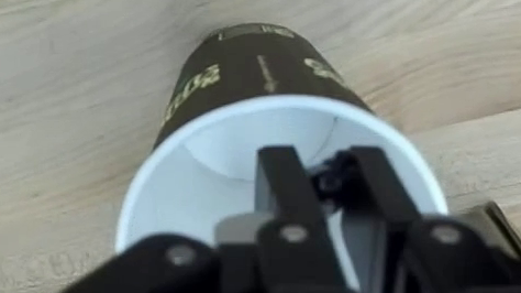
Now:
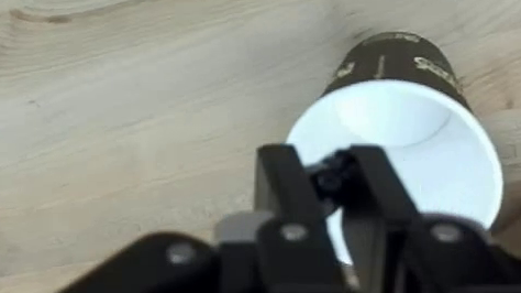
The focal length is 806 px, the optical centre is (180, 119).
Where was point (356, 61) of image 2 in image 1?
[218, 64]
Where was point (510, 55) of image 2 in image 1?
[404, 67]
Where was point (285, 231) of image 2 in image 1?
on the gripper
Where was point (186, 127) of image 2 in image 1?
out of view
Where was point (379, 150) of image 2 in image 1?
on the gripper
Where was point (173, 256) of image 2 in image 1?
on the gripper
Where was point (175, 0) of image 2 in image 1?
out of view
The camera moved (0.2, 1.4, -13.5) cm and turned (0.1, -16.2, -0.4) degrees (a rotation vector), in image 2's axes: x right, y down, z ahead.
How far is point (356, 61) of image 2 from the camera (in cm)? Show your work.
In image 1: (218, 64)
Lens distortion: small
Corrected for the turn = (218, 64) rotated by (-0.1, 16.2, 0.4) degrees = (456, 64)
Parallax in x = 456 − 356 = 100 px
Pixels from centre = 456 − 180 = 276 px
Depth = (focal length × move right − pixels from centre × move ahead) / parallax = (806 × 0.2 − 276 × (-13.5)) / 100 = (161.2 − (-3726)) / 100 = 3887.2 / 100 = 38.9 cm
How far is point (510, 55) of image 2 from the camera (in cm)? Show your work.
In image 1: (404, 67)
Lens distortion: small
Corrected for the turn = (404, 67) rotated by (-0.1, 16.2, 0.4) degrees = (679, 64)
Parallax in x = 679 − 510 = 169 px
Pixels from centre = 679 − 180 = 499 px
Depth = (focal length × move right − pixels from centre × move ahead) / parallax = (806 × 0.2 − 499 × (-13.5)) / 169 = (161.2 − (-6736.5)) / 169 = 6897.7 / 169 = 40.8 cm
